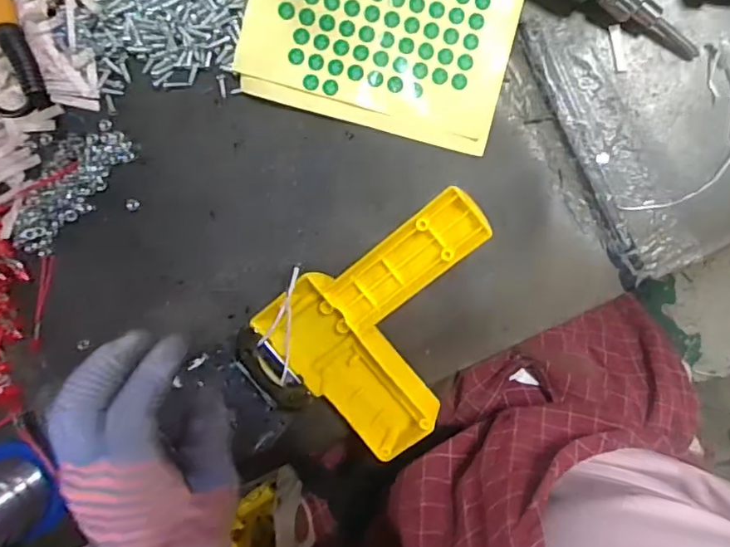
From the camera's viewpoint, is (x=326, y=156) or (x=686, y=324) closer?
(x=326, y=156)

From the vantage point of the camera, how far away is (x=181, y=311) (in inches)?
14.68

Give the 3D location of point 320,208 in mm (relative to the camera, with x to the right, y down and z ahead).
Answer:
(-25, -41, 338)

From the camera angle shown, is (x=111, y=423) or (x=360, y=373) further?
(x=360, y=373)

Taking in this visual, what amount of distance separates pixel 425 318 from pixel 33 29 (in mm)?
294

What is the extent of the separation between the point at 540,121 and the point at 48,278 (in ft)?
1.082

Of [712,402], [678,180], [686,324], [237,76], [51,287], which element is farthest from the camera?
[686,324]

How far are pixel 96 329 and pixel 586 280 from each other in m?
0.315

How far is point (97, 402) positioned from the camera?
0.974 feet

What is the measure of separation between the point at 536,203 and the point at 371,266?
0.107m

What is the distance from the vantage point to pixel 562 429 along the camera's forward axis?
12.07 inches

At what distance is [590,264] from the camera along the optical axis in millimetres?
313

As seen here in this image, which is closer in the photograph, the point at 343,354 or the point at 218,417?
the point at 218,417

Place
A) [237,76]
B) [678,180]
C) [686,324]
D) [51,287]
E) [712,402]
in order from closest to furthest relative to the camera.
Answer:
1. [678,180]
2. [237,76]
3. [51,287]
4. [712,402]
5. [686,324]

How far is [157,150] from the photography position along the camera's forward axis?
1.176 ft

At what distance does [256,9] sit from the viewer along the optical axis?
320mm

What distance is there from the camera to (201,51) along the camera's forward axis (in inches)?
13.24

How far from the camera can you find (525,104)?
1.003 ft

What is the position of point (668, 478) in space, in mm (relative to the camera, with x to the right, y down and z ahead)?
(176, 119, 299)

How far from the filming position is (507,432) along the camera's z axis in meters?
0.299

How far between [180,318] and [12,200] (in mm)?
129

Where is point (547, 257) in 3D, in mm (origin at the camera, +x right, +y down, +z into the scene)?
(113, -10, 318)

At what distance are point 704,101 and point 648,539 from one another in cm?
23.8
